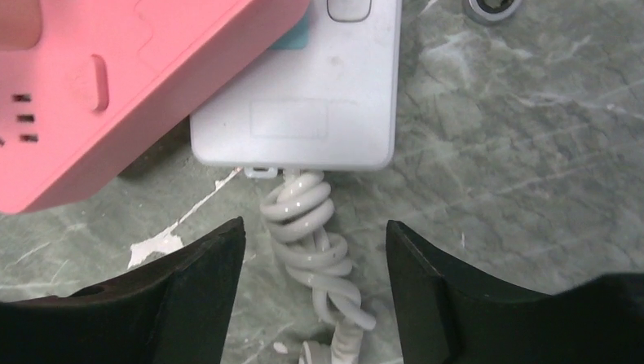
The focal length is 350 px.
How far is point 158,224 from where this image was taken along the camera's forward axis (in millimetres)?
177

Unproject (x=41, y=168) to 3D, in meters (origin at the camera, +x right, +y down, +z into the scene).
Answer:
(-0.091, -0.004, 0.115)

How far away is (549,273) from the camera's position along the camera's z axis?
16.8 centimetres

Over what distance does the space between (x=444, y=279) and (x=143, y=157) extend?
0.487 ft

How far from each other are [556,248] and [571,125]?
0.058 metres

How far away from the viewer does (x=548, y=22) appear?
0.145 metres

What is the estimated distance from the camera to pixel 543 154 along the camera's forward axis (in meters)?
0.156

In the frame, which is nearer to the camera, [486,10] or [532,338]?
[532,338]

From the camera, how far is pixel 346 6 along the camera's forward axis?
12.1 cm

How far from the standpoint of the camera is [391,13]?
121 mm

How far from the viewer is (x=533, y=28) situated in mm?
146

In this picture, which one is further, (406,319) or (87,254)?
(87,254)

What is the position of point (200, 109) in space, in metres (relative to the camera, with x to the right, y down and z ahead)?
(-0.045, -0.027, 0.132)

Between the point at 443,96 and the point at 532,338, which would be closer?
the point at 532,338

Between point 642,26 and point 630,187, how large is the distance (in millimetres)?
69

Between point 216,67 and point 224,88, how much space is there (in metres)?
0.023

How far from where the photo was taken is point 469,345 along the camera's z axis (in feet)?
0.201
